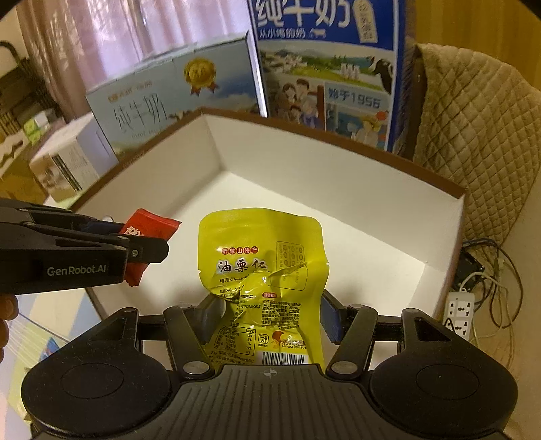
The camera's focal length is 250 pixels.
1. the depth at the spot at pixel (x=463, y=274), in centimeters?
approximately 52.1 centimeters
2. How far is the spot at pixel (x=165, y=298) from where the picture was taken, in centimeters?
approximately 27.3 centimeters
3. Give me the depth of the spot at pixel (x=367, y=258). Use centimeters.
approximately 26.8 centimeters
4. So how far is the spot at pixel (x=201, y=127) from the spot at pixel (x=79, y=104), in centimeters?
approximately 160.0 centimeters
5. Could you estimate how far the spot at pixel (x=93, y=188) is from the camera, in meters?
approximately 0.244 meters
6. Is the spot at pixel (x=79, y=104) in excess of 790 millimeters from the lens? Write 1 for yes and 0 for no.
1
